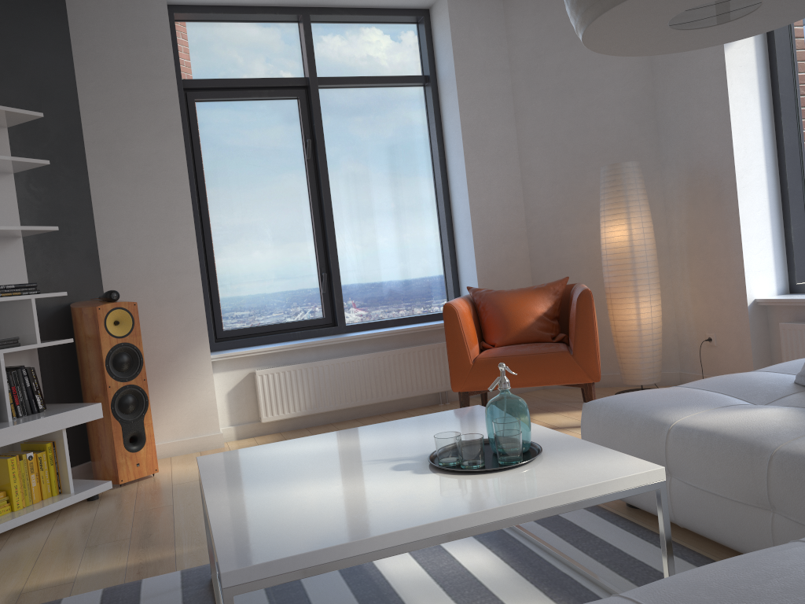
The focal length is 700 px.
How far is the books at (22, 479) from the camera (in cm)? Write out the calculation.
Edges: (8, 454), (31, 504)
Actual size ≈ 27.4 cm
Apparent size = √((31 - 8)² + (504 - 454)²) = 55 px
Depth = focal length × actual size / apparent size = 700 × 27.4 / 55 = 348.7 cm
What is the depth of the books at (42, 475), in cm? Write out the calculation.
Edges: (38, 451), (47, 498)
Actual size ≈ 24.1 cm
Apparent size = √((47 - 38)² + (498 - 451)²) = 48 px
Depth = focal length × actual size / apparent size = 700 × 24.1 / 48 = 351.5 cm
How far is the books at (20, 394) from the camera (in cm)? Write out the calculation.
Edges: (10, 366), (25, 415)
Actual size ≈ 25.8 cm
Apparent size = √((25 - 10)² + (415 - 366)²) = 51 px
Depth = focal length × actual size / apparent size = 700 × 25.8 / 51 = 354.1 cm
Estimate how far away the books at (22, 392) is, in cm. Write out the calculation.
Edges: (15, 366), (31, 414)
Actual size ≈ 25.8 cm
Apparent size = √((31 - 15)² + (414 - 366)²) = 51 px
Depth = focal length × actual size / apparent size = 700 × 25.8 / 51 = 354.1 cm
